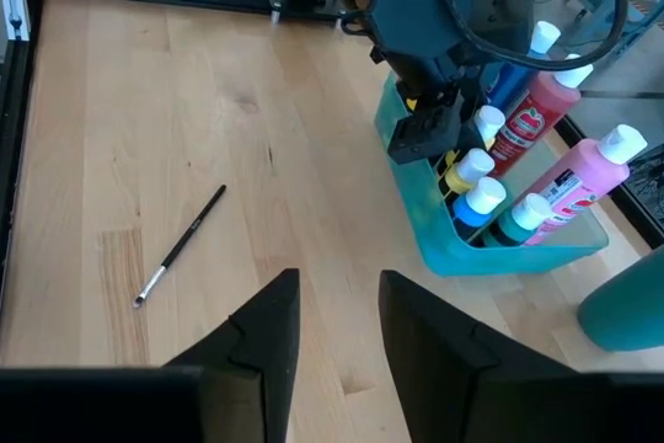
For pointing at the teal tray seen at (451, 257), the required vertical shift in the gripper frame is down.
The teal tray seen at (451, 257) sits 29.6 cm from the gripper's fingertips.
